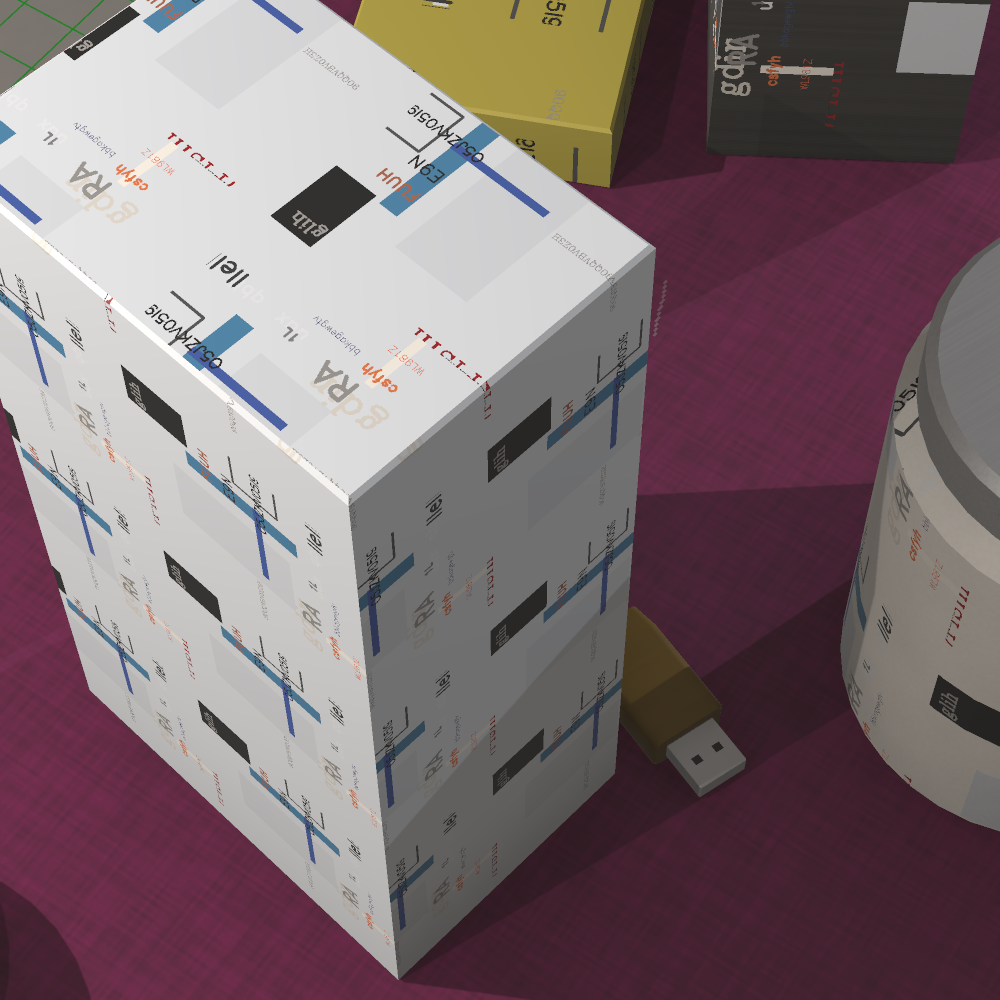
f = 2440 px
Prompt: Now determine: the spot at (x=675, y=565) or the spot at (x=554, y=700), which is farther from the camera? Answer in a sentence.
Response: I'd go with the spot at (x=675, y=565).

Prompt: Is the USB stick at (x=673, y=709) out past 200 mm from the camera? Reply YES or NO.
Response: YES

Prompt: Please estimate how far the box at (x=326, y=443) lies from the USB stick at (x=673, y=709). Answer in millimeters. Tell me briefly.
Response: Around 183 mm.

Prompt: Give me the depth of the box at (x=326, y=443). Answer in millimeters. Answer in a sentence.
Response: It's 345 mm away.

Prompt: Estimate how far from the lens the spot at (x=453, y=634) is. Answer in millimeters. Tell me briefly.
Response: Maybe 398 mm.

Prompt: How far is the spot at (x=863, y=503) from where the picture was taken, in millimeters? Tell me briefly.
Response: About 550 mm.

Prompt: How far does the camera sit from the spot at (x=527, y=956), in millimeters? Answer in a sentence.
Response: Its depth is about 491 mm.

